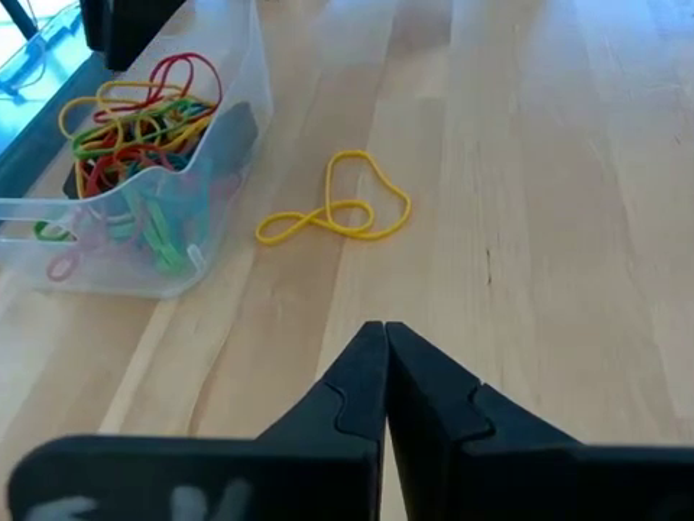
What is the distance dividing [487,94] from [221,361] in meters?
0.239

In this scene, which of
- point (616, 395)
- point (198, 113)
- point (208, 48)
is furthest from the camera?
point (208, 48)

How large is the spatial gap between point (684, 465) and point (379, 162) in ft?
0.857

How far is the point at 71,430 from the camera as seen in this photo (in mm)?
200

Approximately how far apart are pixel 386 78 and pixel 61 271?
247mm

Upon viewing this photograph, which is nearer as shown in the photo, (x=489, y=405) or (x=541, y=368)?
(x=489, y=405)

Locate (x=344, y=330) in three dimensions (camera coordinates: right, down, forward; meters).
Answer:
(-0.001, 0.032, 0.216)

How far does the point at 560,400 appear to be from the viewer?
0.186 meters

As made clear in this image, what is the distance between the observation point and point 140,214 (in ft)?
0.642

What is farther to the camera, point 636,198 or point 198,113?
point 198,113

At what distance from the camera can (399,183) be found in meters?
0.272

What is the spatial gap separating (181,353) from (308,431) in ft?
0.580

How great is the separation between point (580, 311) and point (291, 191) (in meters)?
0.165

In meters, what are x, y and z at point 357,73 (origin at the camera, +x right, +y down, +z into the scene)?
(0.008, -0.140, 0.351)

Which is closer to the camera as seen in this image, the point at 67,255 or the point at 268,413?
the point at 268,413

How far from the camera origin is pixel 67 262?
0.742 ft

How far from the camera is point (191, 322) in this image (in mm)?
229

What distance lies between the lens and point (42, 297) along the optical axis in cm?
25.1

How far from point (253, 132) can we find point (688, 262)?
24.6 cm

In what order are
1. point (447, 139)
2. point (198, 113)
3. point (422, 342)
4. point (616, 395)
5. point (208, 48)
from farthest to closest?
point (208, 48) → point (198, 113) → point (447, 139) → point (616, 395) → point (422, 342)

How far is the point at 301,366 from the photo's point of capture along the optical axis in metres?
0.207

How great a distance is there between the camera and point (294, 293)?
0.233 metres

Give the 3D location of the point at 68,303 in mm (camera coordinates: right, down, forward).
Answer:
(-151, 23, 246)
